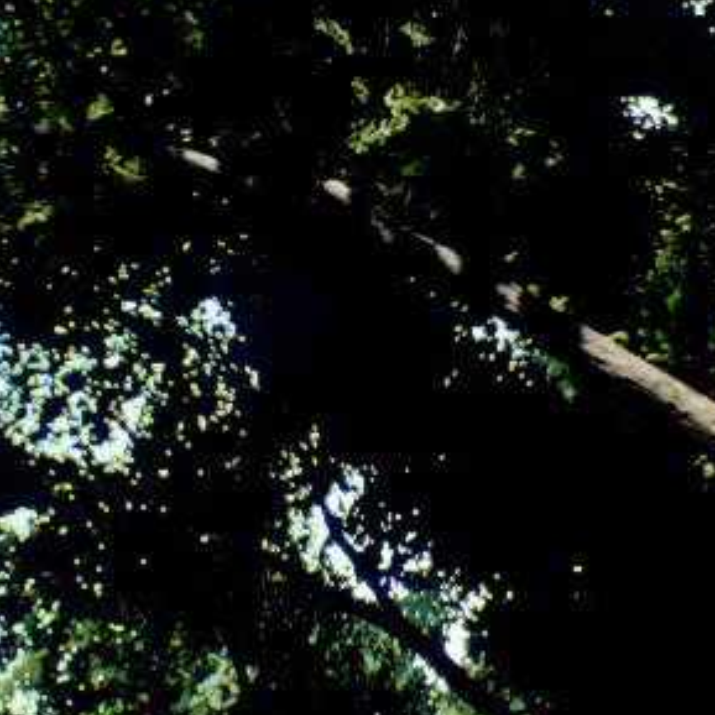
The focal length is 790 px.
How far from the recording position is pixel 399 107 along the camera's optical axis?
10337mm

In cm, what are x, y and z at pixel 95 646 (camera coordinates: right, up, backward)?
(-926, -986, -3106)

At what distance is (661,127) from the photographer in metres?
29.5

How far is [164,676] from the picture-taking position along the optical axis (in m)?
37.8

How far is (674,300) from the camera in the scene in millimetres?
48970

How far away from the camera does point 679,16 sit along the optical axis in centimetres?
2238

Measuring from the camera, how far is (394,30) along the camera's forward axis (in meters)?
15.7

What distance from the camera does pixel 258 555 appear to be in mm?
19419

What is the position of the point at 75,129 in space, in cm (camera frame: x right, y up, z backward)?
(-401, 331, -1106)

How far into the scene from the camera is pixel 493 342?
2898cm

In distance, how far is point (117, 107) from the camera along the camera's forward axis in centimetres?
1043

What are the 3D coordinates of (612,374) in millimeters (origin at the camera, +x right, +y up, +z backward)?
(2720, -116, -8465)
